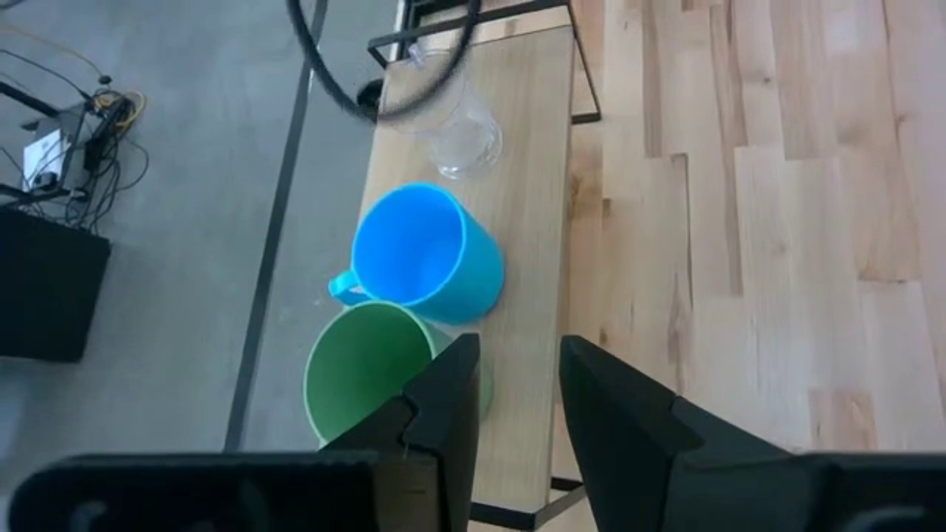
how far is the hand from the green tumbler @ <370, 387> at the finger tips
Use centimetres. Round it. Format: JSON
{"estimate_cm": 22}
